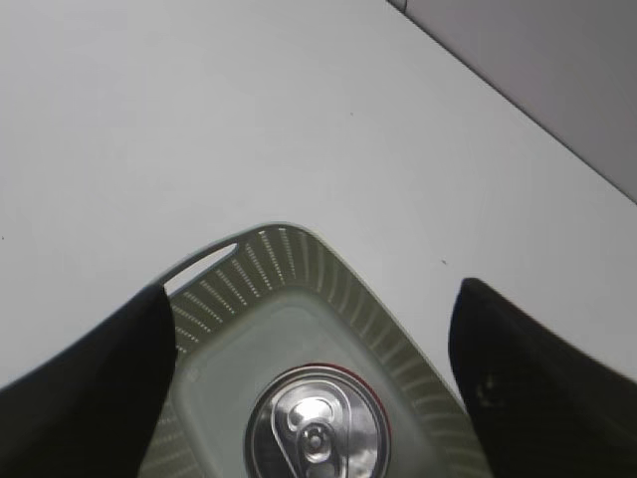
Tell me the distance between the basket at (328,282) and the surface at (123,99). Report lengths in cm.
22.4 centimeters

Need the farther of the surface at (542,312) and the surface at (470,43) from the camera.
the surface at (470,43)

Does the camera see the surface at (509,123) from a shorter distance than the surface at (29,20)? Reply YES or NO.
YES

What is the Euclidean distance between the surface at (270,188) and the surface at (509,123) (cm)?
18.1 centimeters

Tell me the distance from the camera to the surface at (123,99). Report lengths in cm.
39.2 centimeters

